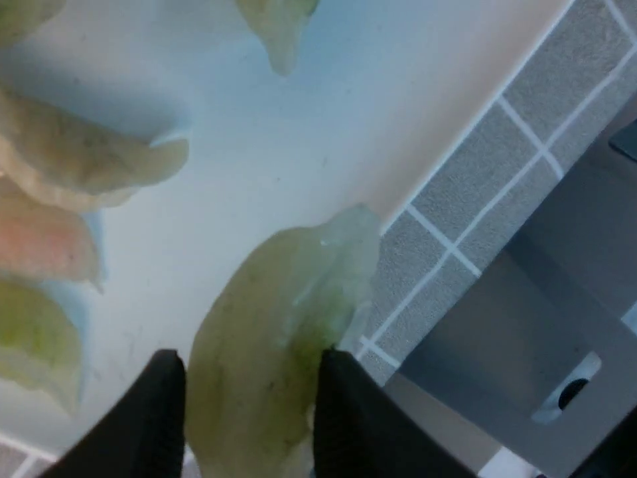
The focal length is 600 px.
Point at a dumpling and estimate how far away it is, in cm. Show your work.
Location: (81, 166)
Edge pixels: (41, 202), (75, 116)
Span in the image = sqrt((75 - 41)^2 + (202 - 116)^2) = 92 px
Physical span ≈ 2.5 cm
Depth = focal length * physical span / span in the image = 600 * 2.5 / 92 = 16.3 cm
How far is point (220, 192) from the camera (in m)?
0.19
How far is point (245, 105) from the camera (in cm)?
17.9
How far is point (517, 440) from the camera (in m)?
0.32
